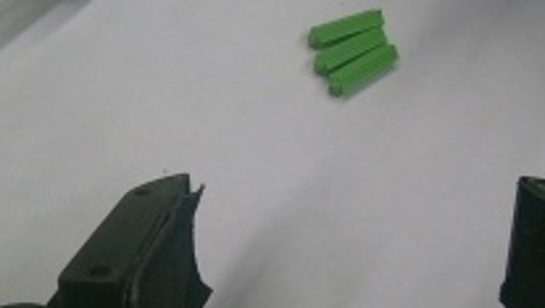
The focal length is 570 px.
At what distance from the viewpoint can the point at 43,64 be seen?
159mm

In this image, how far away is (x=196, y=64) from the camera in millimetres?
166

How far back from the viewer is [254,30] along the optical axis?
0.577 feet

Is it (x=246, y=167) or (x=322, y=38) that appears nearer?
(x=246, y=167)

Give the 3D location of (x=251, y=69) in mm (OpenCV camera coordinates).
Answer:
(-6, -24, 168)

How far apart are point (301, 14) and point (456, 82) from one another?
2.07 inches

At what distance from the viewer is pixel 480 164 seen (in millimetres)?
164

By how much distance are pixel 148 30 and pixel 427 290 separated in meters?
0.106

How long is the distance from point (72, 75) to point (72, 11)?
2.2cm

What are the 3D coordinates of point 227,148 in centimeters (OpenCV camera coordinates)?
(-1.2, -0.1, 15.4)

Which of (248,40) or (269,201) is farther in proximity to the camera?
(248,40)

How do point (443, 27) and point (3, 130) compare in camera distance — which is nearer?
point (3, 130)

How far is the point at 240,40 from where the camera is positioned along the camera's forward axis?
0.569 ft

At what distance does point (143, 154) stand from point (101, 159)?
0.034 feet

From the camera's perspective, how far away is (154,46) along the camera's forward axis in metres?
0.167

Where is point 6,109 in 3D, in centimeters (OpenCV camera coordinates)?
(-6.8, -1.1, 15.0)

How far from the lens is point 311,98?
0.547ft

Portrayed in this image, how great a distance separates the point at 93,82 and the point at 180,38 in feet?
0.093

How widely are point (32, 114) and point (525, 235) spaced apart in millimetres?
123

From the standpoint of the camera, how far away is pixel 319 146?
0.159 metres

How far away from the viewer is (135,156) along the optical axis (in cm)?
14.9
